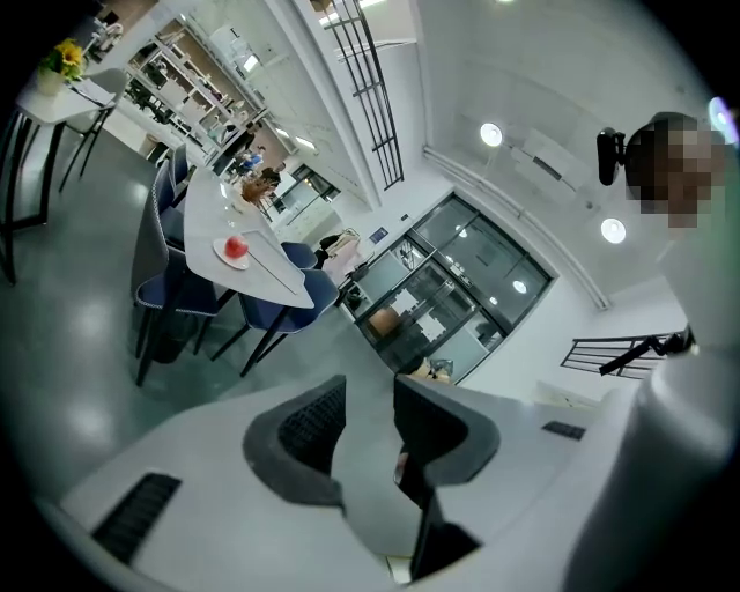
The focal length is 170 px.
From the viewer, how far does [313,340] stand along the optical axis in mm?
2150

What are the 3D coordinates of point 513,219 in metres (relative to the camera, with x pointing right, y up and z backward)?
(3.480, 1.768, -3.296)

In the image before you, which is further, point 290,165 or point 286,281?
point 290,165

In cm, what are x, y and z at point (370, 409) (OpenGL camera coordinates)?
(2.9, -154.3, -205.5)

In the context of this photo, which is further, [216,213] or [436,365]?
[436,365]

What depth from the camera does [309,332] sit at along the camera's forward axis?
86.32 inches

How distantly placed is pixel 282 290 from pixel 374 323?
3517mm

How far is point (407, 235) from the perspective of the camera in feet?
14.086

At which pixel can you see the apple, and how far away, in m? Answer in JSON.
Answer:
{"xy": [235, 248], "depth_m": 0.492}

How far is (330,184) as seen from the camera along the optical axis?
5375 mm

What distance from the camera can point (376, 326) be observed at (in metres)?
4.075

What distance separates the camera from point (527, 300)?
3313mm

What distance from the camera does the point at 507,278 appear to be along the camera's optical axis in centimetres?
353.4

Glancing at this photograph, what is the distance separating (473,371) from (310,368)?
3272 mm

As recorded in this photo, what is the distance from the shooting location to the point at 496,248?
3715 millimetres

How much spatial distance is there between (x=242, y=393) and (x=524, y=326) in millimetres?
4570

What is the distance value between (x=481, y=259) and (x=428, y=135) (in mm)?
3537

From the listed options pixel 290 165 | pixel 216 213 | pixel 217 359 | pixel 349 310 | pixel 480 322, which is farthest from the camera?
pixel 290 165
